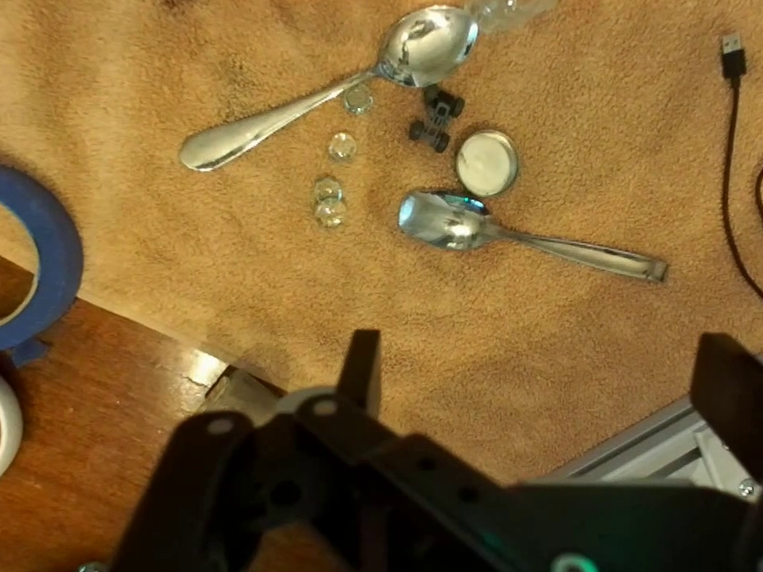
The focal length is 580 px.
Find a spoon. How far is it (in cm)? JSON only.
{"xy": [447, 219], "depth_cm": 38.9}
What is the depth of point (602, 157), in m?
0.41
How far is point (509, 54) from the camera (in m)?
0.39
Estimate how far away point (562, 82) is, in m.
0.40
